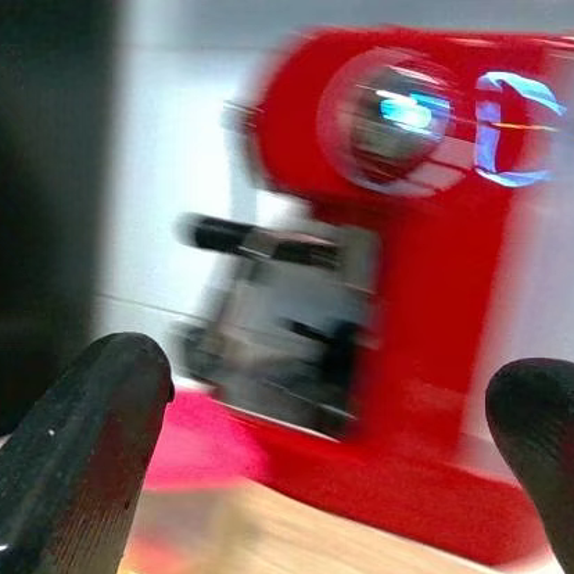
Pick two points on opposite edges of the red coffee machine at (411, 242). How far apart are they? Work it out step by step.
Physical size ≈ 27.8 cm
Endpoints: (328, 509), (477, 34)
Apparent size = √((477 - 328)² + (509 - 34)²) = 498 px
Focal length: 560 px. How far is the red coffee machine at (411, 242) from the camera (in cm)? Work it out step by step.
Distance from the camera = focal length · physical size / apparent size = 560 · 27.8 / 498 = 31.3 cm
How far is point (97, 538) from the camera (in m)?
0.070
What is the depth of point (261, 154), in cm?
33.0
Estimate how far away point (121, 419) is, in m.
0.076
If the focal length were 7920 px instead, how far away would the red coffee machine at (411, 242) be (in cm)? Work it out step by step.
Distance from the camera = focal length · physical size / apparent size = 7920 · 27.8 / 498 = 442.1 cm
